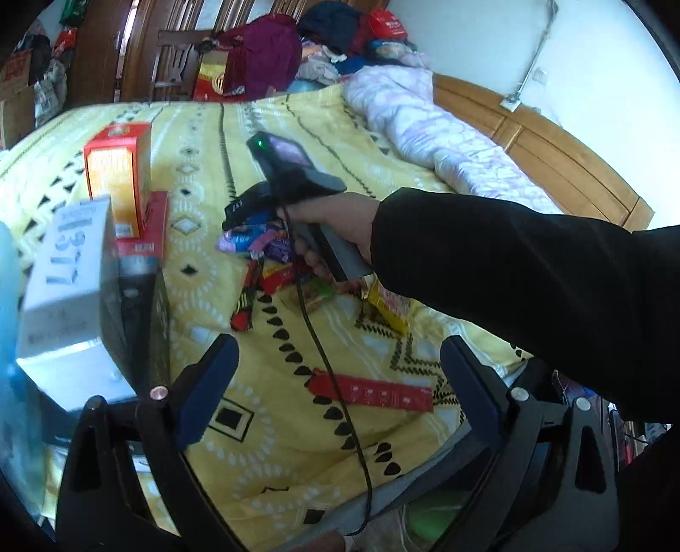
What's the camera's distance to the long red packet @ [369, 392] in m? 0.237
What's the camera's distance to the flat red box @ [146, 231] in m? 0.286
What's the camera's distance to the yellow patterned blanket @ [272, 429] in m? 0.190
What's the camera's distance to the orange box @ [119, 178] in m? 0.203
What's the camera's distance to the rolled lilac quilt @ [425, 127] in m? 0.766
What's the camera's distance to the yellow packet @ [389, 307] in m? 0.317
Which of the wooden headboard @ [535, 144] and the spot at [154, 149] is at the front, depth-wise? spot at [154, 149]
How much larger is the depth of the spot at [298, 397] than that of the spot at [140, 396] in m? 0.107
